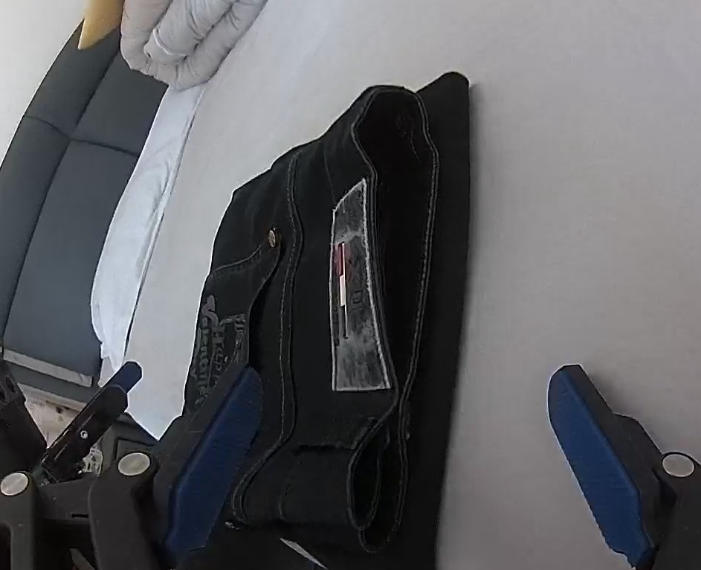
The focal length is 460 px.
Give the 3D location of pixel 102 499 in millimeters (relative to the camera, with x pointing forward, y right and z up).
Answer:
(65, -44, -38)

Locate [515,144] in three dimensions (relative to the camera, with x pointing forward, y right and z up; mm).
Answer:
(164, 64, 55)

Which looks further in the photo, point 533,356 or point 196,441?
point 533,356

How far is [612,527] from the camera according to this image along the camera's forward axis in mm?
67

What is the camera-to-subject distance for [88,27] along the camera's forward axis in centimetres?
93.1

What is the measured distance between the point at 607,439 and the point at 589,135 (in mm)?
105

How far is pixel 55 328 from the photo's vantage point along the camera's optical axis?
3.949 feet

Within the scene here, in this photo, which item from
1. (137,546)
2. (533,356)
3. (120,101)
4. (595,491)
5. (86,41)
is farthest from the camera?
(120,101)

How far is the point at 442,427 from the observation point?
6.18 inches

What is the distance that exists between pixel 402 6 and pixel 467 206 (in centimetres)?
20.5

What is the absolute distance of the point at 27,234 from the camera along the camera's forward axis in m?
1.213

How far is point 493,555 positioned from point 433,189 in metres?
0.137

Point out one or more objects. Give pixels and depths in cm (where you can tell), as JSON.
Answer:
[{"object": "grey headboard", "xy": [44, 231], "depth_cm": 124.3}, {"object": "pants", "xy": [357, 306]}]

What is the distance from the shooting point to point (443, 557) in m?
0.142

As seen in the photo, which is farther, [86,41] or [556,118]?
[86,41]

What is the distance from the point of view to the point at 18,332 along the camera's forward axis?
3.751 ft

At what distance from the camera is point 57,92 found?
1284 mm

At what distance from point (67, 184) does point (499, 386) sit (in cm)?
157.1
